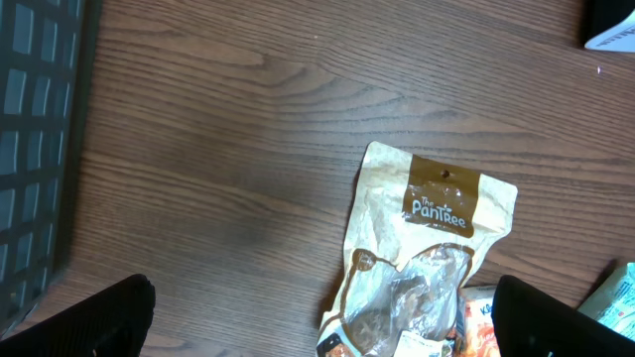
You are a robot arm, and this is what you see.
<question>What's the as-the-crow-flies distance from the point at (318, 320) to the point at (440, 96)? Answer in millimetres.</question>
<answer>246 mm</answer>
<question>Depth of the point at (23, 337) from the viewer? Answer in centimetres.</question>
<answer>5.8 cm</answer>
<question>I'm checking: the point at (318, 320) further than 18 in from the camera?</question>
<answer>No</answer>
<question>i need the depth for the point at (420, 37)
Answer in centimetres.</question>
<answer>29.1 cm</answer>
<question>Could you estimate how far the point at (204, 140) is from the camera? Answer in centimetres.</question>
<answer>29.1 cm</answer>
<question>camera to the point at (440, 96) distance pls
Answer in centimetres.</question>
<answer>29.9 cm</answer>
